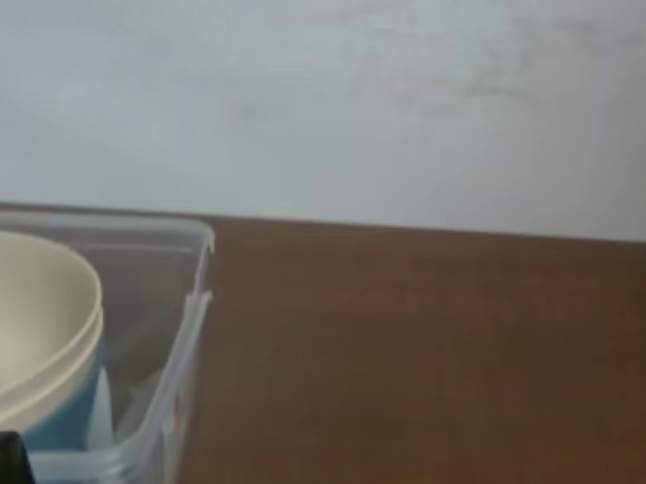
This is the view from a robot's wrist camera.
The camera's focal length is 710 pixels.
[request] Depth estimate for point (180, 252), please.
[reply] ~389 mm.
[request] Depth estimate for point (412, 132), please.
[reply] ~607 mm.
[request] Depth estimate for point (233, 93), please.
[reply] ~600 mm.
[request] Depth estimate for point (419, 305), please.
[reply] ~520 mm.
[request] Depth estimate for point (478, 445), please.
[reply] ~389 mm.
